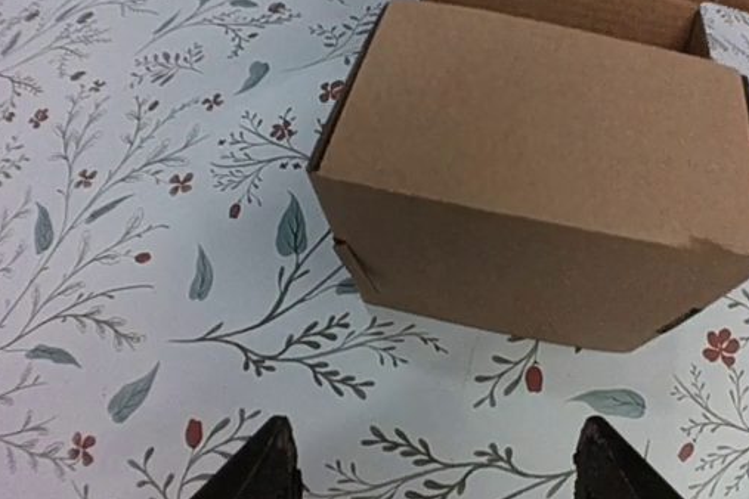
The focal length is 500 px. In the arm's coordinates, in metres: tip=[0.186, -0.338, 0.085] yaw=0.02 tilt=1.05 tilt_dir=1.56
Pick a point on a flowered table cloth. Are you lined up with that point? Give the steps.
Flowered table cloth: at (163, 301)
Going straight down, the gripper lands at: (426, 468)
Error right in the image ≈ -0.114 m
Error up in the image ≈ 0.058 m
Image right, in the arm's axes = (cos(yaw), sin(yaw)) = (cos(0.02), sin(0.02)) = (1.000, 0.020)
Image up, in the arm's axes = (-sin(yaw), cos(yaw)) = (-0.020, 1.000)
Move = error right × image right + error up × image up = -0.114 × (1.000, 0.020) + 0.058 × (-0.020, 1.000) = (-0.115, 0.056) m
New position = tip + move = (0.186, -0.338) + (-0.115, 0.056) = (0.071, -0.282) m
Distance to move = √((-0.115)² + 0.056²) = 0.128 m
Lined up (within 0.02 m)? 0.128 ≥ 0.02, so no
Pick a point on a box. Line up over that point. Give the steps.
Box: at (534, 171)
Going straight down, the gripper lands at: (426, 468)
Error right in the image ≈ 0.020 m
Error up in the image ≈ 0.055 m
Image right, in the arm's axes = (cos(yaw), sin(yaw)) = (cos(0.02), sin(0.02)) = (1.000, 0.020)
Image up, in the arm's axes = (-sin(yaw), cos(yaw)) = (-0.020, 1.000)
Move = error right × image right + error up × image up = 0.020 × (1.000, 0.020) + 0.055 × (-0.020, 1.000) = (0.019, 0.055) m
New position = tip + move = (0.186, -0.338) + (0.019, 0.055) = (0.205, -0.283) m
Distance to move = √(0.019² + 0.055²) = 0.058 m
Lined up to begin with (within 0.02 m)? 0.058 ≥ 0.02, so no
